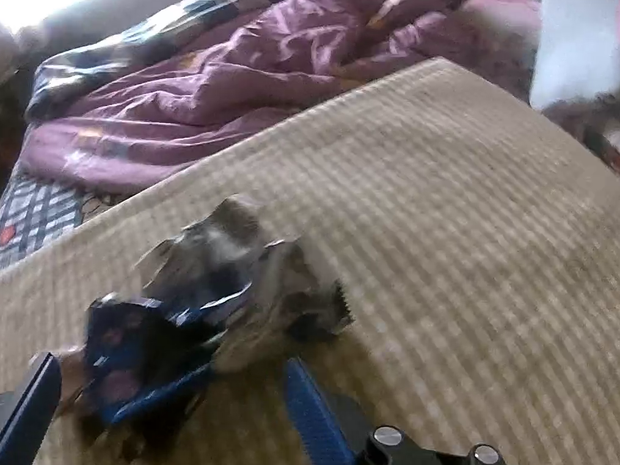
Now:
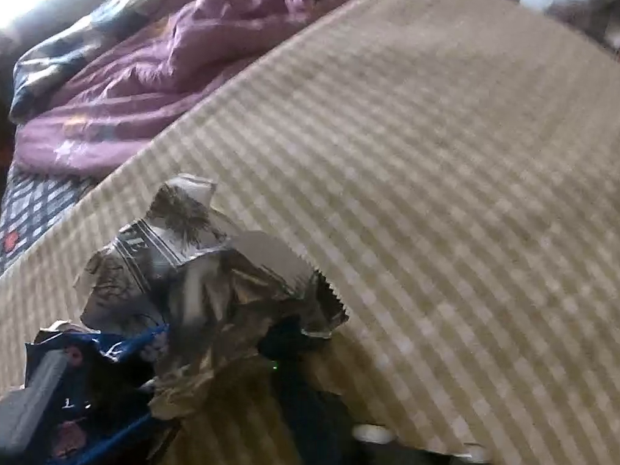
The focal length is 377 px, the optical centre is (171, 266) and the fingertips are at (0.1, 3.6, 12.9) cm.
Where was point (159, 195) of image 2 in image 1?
[222, 206]
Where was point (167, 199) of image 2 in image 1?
[227, 210]
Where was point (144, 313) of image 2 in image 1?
[198, 293]
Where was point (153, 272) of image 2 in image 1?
[212, 263]
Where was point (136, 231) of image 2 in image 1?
[198, 230]
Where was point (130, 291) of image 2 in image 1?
[192, 274]
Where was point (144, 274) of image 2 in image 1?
[205, 262]
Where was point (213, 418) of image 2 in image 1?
[234, 389]
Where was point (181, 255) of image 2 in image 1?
[234, 254]
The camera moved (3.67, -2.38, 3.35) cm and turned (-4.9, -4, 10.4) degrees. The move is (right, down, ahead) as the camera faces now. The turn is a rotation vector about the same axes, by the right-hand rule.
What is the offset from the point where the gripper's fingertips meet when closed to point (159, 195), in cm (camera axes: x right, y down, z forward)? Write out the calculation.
Match in image 1: (222, 206)
Lens distortion: small
Corrected for the turn = (222, 206) rotated by (4.9, 4, -10.4) degrees = (235, 161)
Shift in x = 235 - 159 = 76 px
Pixels from centre = 235 - 171 = 64 px
Depth = (focal length * move right - pixels from centre * move ahead) / shift = (377 * 3.67 - 64 * 3.35) / 76 = (1383.59 - 214.4) / 76 = 1169.19 / 76 = 15.4 cm
Right of the camera = (x - centre x) * depth / focal length = (159 - 171) * 15.4 / 377 = -0.5 cm
Down from the camera = (y - centre y) * depth / focal length = (195 - 266) * 15.4 / 377 = -2.9 cm
From the fingertips = (right, down, depth) - fingertips = (-0.5, -2.9, 15.4) - (0.1, 3.6, 12.9) = (-0.6, -6.5, 2.5) cm
Between the fingers? no
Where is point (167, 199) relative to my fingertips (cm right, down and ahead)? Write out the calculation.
Match in image 1: (227, 210)
Lens distortion: small
Corrected for the turn = (227, 210) rotated by (4.9, 4, -10.4) degrees = (241, 164)
Shift in x = 241 - 167 = 74 px
Pixels from centre = 241 - 171 = 70 px
Depth = (focal length * move right - pixels from centre * move ahead) / shift = (377 * 3.67 - 70 * 3.35) / 74 = (1383.59 - 234.5) / 74 = 1149.09 / 74 = 15.5 cm
Right of the camera = (x - centre x) * depth / focal length = (167 - 171) * 15.5 / 377 = -0.2 cm
Down from the camera = (y - centre y) * depth / focal length = (199 - 266) * 15.5 / 377 = -2.8 cm
From the fingertips = (right, down, depth) - fingertips = (-0.2, -2.8, 15.5) - (0.1, 3.6, 12.9) = (-0.3, -6.4, 2.6) cm
Between the fingers? no
